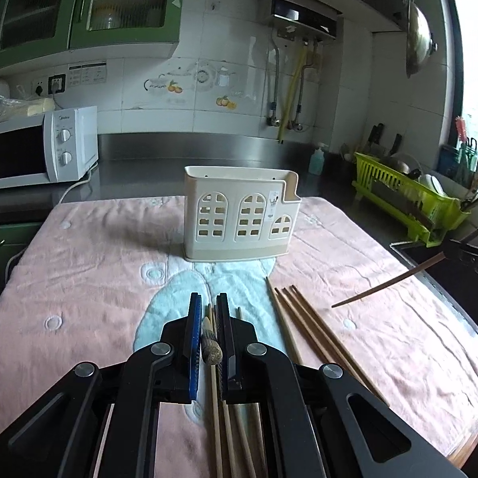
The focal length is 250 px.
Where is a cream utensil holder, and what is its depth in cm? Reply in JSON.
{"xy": [239, 215], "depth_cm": 37.4}
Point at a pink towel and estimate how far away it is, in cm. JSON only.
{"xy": [87, 283], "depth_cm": 32.8}
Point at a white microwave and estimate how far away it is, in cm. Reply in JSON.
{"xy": [35, 155], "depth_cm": 63.0}
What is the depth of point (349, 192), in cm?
93.3
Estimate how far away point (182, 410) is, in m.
0.196
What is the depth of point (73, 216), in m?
0.500
